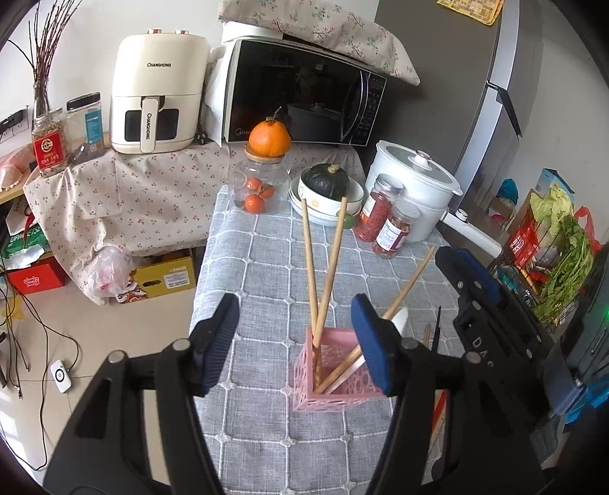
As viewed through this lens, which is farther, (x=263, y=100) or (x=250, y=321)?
(x=263, y=100)

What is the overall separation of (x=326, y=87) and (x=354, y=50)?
0.130 m

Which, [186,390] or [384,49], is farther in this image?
[384,49]

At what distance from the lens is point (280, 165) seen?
46.6 centimetres

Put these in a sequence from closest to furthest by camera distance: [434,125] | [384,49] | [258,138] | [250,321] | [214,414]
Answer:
1. [214,414]
2. [250,321]
3. [258,138]
4. [384,49]
5. [434,125]

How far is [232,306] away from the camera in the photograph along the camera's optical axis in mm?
104

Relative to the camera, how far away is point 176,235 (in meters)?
0.556

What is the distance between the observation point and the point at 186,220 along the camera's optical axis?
582 mm

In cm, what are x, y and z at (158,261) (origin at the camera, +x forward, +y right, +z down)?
(57.0, -37.7, 6.1)

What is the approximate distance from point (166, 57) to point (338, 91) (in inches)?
16.69

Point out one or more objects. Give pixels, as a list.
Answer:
- basket [335,402]

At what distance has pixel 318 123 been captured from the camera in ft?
1.847

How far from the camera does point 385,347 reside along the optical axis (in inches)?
2.96

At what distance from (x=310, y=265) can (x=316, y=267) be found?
0.718 ft

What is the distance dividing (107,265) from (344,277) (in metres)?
0.515

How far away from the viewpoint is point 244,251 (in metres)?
0.405

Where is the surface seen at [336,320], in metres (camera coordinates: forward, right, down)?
(0.339, 0.065, 0.123)

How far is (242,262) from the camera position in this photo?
38.4 centimetres
